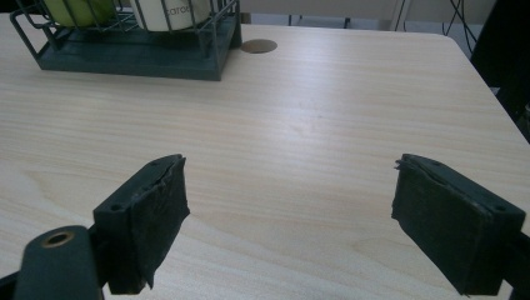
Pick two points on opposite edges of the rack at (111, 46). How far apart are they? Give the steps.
Actual size: about 24.8 cm
Opposite edges: (23, 40), (240, 40)
Size in the image = 240 - 23 = 217 px
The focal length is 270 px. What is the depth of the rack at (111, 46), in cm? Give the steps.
Depth = focal length * actual size / size in the image = 270 * 24.8 / 217 = 30.9 cm
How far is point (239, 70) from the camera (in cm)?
31.6
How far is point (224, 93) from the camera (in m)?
0.279
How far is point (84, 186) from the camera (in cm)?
18.9
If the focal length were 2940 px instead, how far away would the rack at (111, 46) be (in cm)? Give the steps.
Depth = focal length * actual size / size in the image = 2940 * 24.8 / 217 = 336.0 cm
